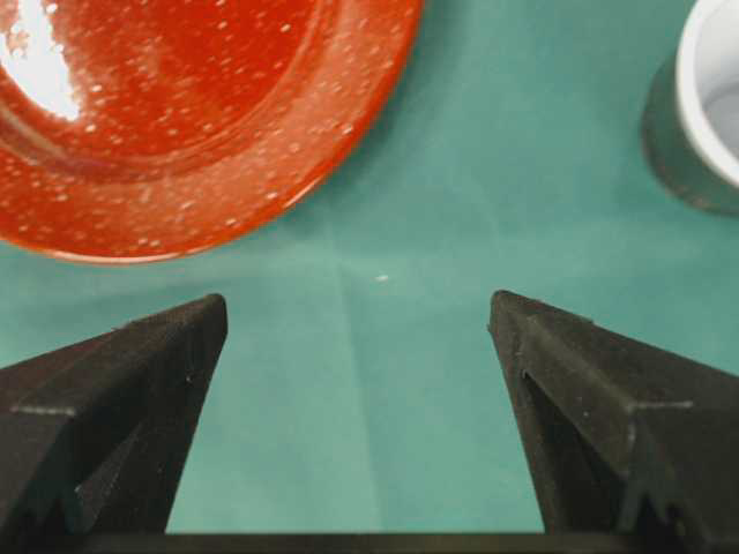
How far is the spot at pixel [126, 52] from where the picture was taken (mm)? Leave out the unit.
320
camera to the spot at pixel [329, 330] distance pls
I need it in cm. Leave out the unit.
31.1
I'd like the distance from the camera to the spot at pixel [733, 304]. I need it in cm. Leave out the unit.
28.8
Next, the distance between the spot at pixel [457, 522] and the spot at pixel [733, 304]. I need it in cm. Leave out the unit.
13.8
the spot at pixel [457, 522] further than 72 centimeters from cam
no
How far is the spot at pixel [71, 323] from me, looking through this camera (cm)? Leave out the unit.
32.8
